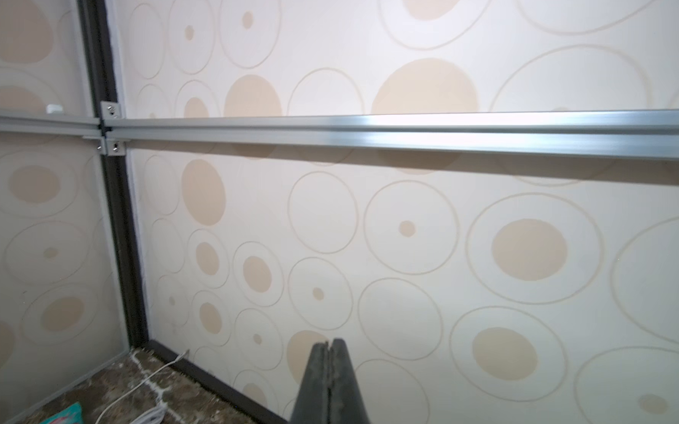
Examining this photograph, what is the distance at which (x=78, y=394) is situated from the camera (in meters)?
0.415

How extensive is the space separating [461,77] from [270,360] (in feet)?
1.501

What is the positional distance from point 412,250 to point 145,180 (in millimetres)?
499

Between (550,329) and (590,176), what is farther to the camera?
(550,329)

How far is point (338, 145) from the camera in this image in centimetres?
26.8

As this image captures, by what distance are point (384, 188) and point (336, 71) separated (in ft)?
0.447

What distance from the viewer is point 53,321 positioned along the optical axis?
44.1 centimetres

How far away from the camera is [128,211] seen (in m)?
0.496

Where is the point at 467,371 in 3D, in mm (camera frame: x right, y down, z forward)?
(145, 170, 299)

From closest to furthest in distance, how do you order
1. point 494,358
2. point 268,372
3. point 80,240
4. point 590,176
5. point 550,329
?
point 590,176
point 550,329
point 494,358
point 268,372
point 80,240

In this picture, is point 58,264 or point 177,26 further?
point 58,264

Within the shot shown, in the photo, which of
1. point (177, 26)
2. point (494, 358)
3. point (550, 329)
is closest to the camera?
point (550, 329)

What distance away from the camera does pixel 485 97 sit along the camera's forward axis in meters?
0.236

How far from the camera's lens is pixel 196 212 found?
0.435 metres

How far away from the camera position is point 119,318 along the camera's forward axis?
1.765 feet

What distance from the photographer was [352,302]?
0.345 metres

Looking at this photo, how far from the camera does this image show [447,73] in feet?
0.802

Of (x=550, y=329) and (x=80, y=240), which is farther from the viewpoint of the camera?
(x=80, y=240)

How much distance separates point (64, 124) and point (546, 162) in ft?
2.183

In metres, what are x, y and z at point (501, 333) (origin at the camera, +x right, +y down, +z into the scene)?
(0.169, 0.120, 0.277)

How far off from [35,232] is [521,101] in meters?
0.697

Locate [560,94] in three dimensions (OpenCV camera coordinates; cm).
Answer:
(18.1, -9.0, 21.6)

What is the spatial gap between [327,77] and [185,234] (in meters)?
0.366
